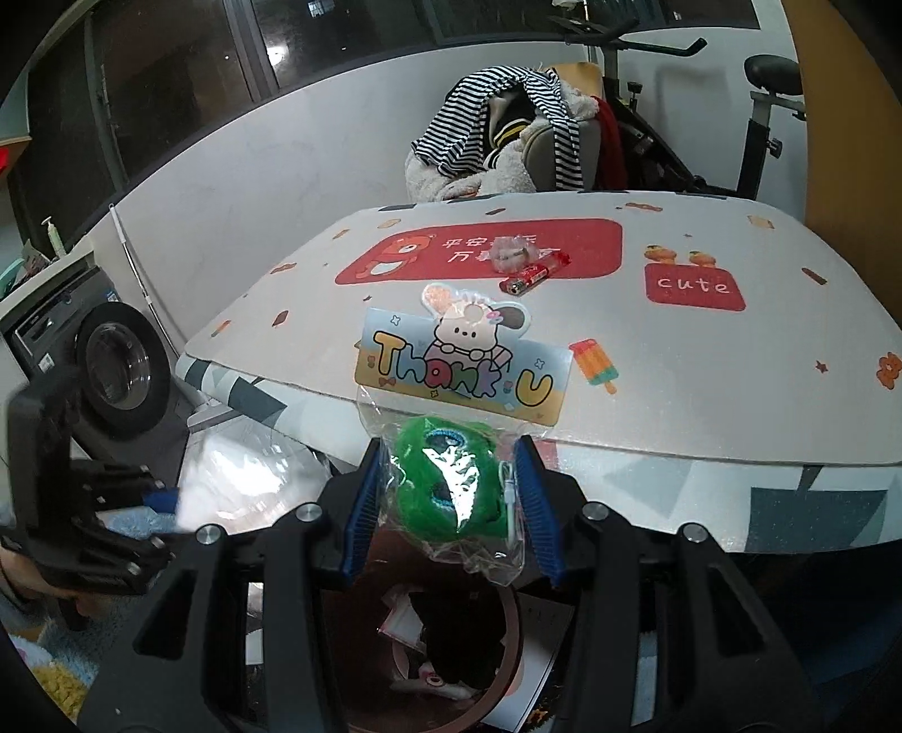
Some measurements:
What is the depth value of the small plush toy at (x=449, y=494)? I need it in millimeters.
About 99 millimeters from the camera.
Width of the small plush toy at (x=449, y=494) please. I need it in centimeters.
Approximately 3.2 centimeters.
